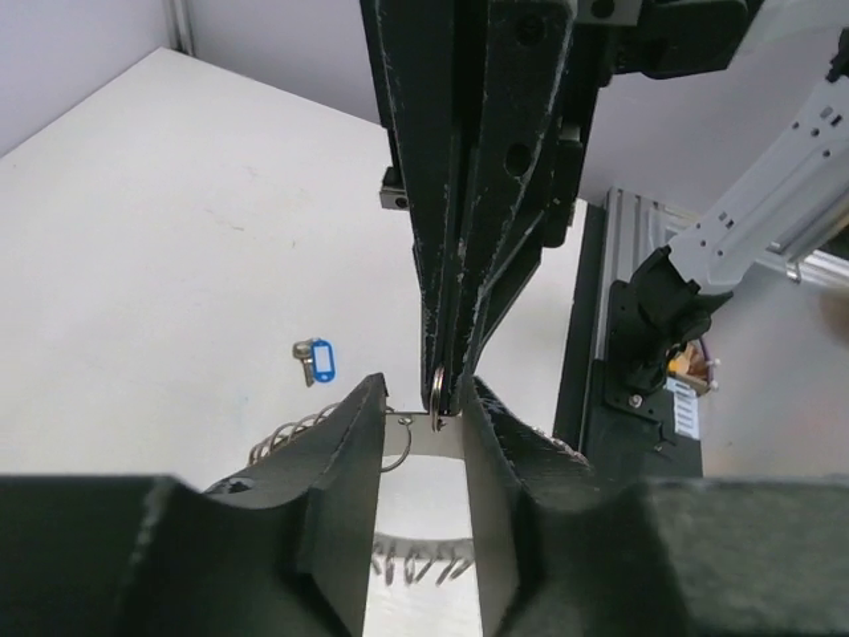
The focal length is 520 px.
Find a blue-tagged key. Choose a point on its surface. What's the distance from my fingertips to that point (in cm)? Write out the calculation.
Where the fingertips would meet: at (421, 386), depth ≈ 14.9 cm
Blue-tagged key: at (323, 351), depth ≈ 54.2 cm
Ahead = object depth − fingertip depth = 54.2 − 14.9 = 39.3 cm
Right of the fingertips ≈ -10.7 cm
Down from the fingertips ≈ 0.8 cm
Straight-line distance = √(ahead² + right² + down²) = √(39.3² + (-10.7)² + 0.8²) = 40.7 cm
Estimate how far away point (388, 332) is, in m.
0.57
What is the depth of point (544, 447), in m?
0.09
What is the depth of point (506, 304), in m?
0.20
